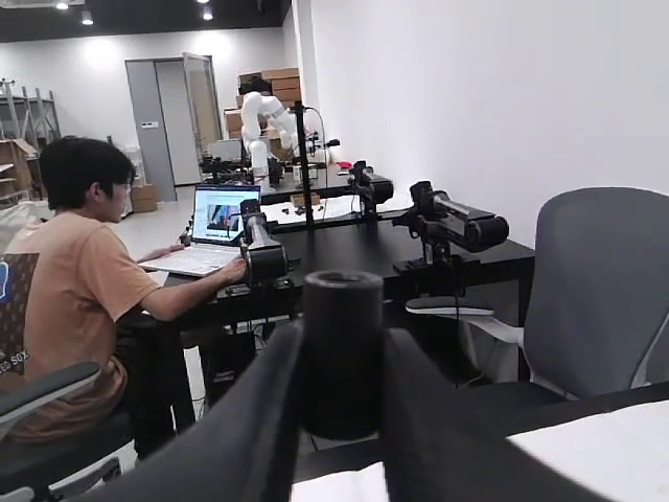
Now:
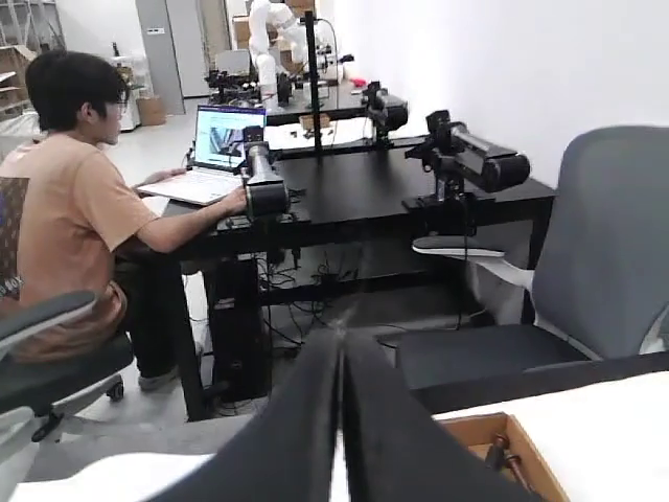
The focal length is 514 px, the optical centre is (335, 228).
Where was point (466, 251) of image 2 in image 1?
[457, 310]
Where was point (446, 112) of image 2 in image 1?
[428, 182]
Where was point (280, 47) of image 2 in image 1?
[270, 136]
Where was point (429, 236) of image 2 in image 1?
[421, 298]
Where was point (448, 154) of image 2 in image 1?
[433, 219]
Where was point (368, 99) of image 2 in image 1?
[355, 177]
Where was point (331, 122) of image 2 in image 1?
[321, 200]
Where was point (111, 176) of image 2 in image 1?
[116, 248]
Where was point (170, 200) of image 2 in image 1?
[170, 273]
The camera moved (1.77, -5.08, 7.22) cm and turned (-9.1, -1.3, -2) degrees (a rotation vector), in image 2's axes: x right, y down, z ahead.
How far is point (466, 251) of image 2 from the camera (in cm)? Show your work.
Same point in image 1: (457, 310)
Lens distortion: small
Corrected for the turn = (457, 310) rotated by (9.1, 1.3, 2) degrees = (466, 232)
Shift in y = 232 - 251 = -19 px
Pixels from centre = 232 - 228 = 4 px
Depth = (focal length * move down - pixels from centre * move ahead) / shift = (514 * (-5.08) - 4 * 7.22) / (-19) = (-2611.12 - 28.88) / (-19) = -2640 / (-19) = 138.9 cm
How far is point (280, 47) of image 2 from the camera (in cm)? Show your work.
Same point in image 1: (270, 136)
Lens distortion: small
Corrected for the turn = (270, 136) rotated by (9.1, 1.3, 2) degrees = (284, 47)
Shift in x = 284 - 280 = 4 px, too small to triangulate
Depth by eye ≈ 307.8 cm
